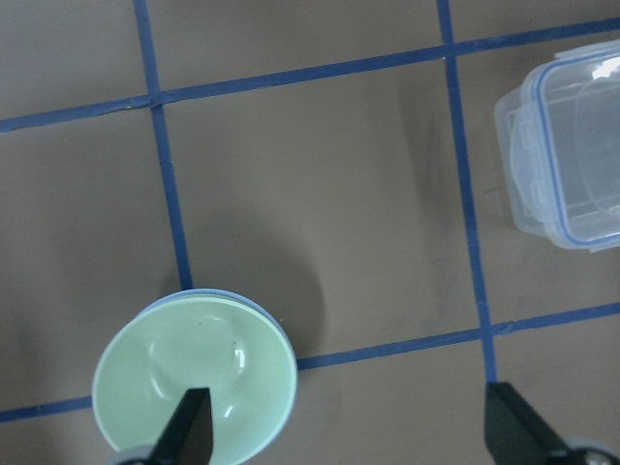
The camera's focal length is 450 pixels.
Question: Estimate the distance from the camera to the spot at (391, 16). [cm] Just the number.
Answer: 36.9

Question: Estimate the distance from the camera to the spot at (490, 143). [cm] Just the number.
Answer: 37.9

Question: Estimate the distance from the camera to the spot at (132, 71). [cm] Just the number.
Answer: 36.5

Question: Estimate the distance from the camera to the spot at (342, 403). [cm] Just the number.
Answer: 39.2

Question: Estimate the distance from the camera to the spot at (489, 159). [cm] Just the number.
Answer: 38.0

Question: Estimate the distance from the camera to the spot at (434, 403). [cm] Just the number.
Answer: 39.4

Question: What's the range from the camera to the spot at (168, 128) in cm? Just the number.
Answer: 36.9

